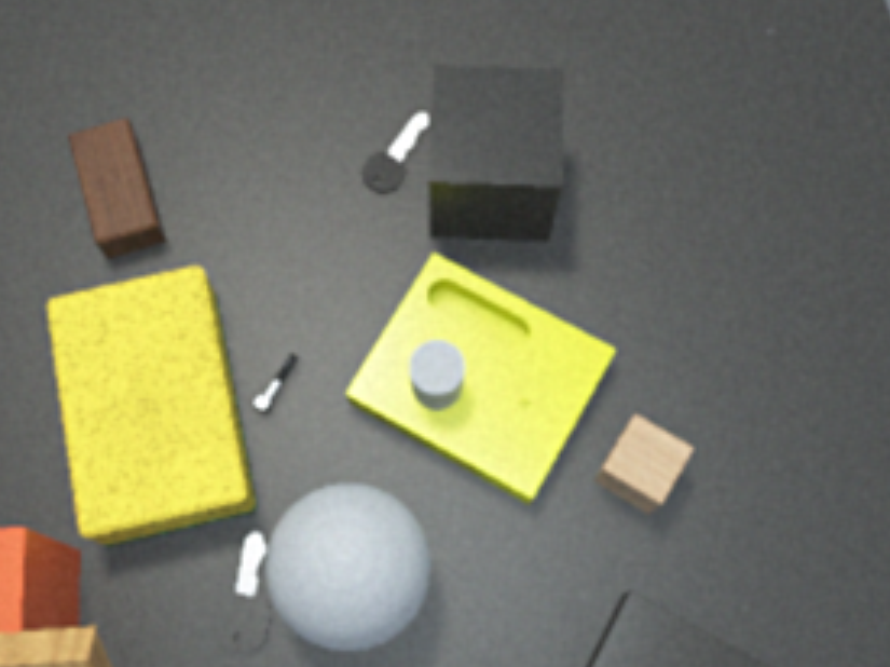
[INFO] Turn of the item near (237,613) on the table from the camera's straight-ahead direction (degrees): 7
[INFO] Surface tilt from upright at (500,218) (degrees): 0
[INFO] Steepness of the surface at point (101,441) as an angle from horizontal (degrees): 0
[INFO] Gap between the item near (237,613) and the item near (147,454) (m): 0.009
